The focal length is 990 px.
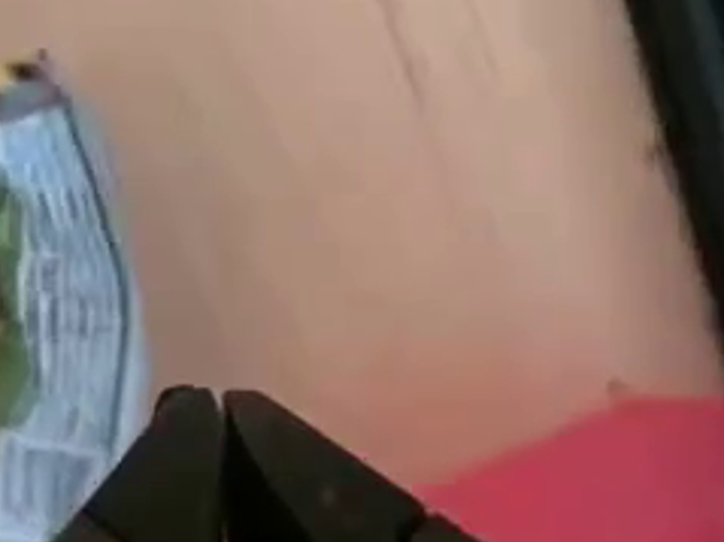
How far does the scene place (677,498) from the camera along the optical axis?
0.710 ft

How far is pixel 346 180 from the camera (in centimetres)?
24.2

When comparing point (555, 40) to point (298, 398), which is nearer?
point (298, 398)

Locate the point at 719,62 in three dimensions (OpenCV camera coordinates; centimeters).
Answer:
(8.9, -5.4, 28.0)

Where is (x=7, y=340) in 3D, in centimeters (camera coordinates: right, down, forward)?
(-6.8, 1.4, 18.0)

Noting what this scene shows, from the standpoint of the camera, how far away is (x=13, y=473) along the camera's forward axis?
0.588 feet

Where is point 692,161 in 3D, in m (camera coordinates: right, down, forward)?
(0.085, -0.029, 0.290)

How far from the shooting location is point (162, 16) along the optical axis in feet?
0.717

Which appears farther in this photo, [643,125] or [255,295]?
[643,125]

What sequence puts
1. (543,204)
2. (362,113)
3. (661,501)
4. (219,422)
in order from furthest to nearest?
1. (543,204)
2. (362,113)
3. (661,501)
4. (219,422)

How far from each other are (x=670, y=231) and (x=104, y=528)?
0.791 ft

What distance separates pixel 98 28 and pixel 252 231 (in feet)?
0.193

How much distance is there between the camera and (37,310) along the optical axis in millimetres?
179

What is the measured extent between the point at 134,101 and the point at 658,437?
0.146 metres

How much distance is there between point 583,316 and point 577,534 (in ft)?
0.254

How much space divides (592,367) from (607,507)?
61mm

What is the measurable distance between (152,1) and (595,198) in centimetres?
12.8

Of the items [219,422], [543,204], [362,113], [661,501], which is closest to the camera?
[219,422]

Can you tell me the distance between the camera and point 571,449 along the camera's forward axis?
260 millimetres

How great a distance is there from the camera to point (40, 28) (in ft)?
0.675

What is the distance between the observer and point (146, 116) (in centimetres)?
21.8

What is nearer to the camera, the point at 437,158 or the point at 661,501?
the point at 661,501

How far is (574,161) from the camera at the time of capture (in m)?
0.273
